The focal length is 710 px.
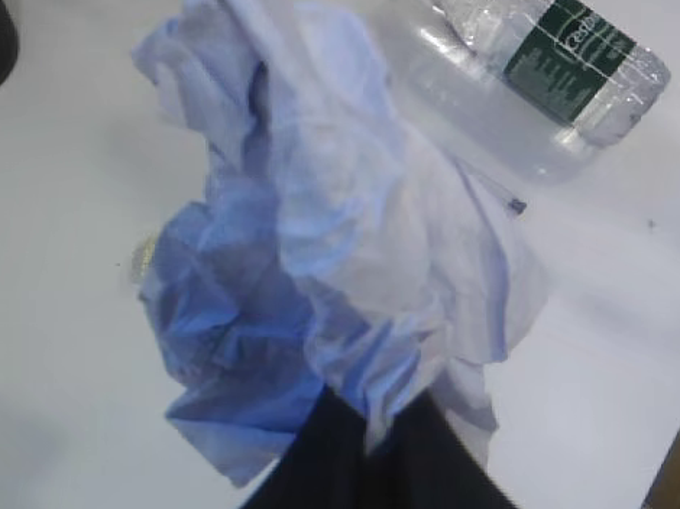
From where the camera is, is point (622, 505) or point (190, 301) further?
point (622, 505)

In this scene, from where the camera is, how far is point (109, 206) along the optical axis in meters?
0.394

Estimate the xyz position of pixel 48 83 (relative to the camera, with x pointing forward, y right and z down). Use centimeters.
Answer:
(41.2, -16.5, -9.8)

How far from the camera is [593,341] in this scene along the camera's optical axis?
414 millimetres

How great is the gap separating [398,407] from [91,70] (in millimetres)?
372

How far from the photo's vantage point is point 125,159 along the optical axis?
0.404 metres

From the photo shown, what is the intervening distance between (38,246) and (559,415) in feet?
0.972

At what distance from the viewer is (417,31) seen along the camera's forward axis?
0.463m

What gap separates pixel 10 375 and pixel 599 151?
0.366 metres

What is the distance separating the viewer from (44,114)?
406mm

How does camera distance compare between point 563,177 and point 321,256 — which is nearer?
point 321,256

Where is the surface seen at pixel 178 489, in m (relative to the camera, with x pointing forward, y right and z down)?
(0.353, -0.078, 0.114)

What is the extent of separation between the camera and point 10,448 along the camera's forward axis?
348mm

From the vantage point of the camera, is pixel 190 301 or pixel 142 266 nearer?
pixel 190 301

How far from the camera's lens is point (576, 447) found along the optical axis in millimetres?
393

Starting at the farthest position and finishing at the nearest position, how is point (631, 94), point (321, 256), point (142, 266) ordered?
point (631, 94), point (142, 266), point (321, 256)

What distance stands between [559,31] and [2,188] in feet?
1.060

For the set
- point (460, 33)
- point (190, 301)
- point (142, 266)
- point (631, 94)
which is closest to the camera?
point (190, 301)

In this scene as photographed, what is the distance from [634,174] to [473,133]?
10.9 centimetres

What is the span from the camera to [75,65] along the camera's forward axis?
419 millimetres

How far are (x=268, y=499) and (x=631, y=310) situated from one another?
15.28 inches

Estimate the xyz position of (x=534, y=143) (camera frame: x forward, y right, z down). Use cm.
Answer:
(45.0, 12.4, -7.1)

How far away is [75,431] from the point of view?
35.5cm
